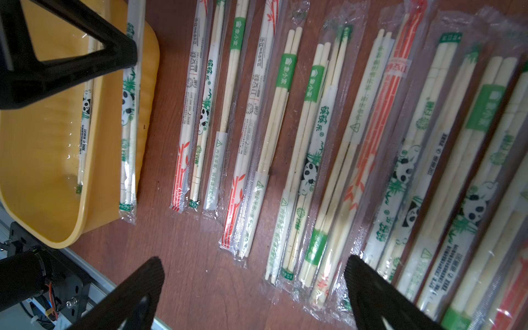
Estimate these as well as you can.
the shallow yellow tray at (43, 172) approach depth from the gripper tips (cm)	15
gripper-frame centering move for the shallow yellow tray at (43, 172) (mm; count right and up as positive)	-285, -31
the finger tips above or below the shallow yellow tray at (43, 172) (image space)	below
